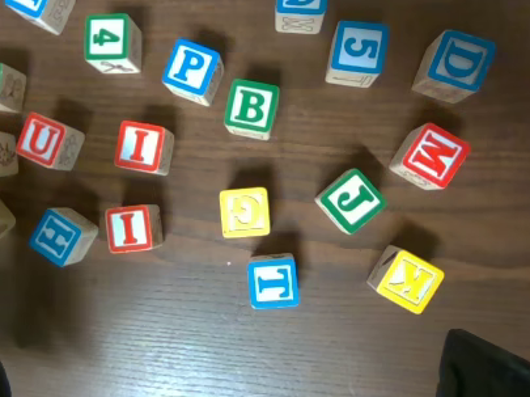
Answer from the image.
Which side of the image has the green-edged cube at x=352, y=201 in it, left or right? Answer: right
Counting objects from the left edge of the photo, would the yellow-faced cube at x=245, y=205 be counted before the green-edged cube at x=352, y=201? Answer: yes
